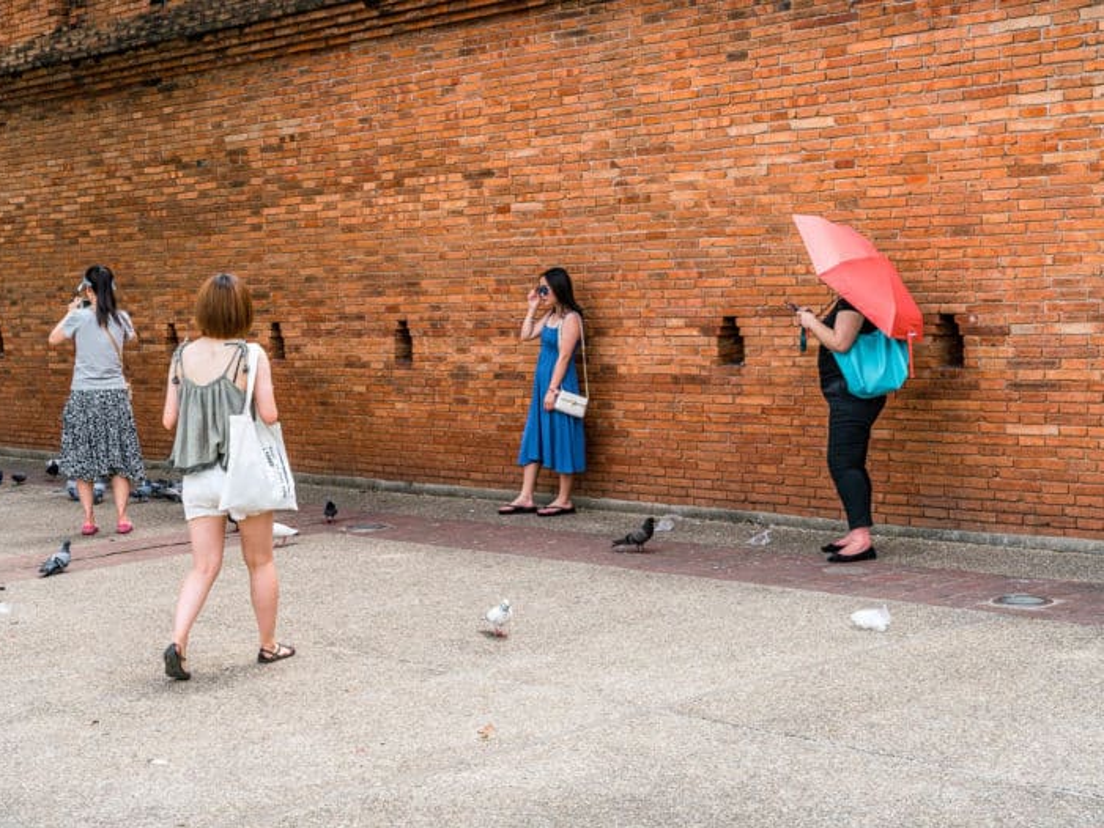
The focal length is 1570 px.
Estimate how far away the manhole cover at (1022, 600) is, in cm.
843.0
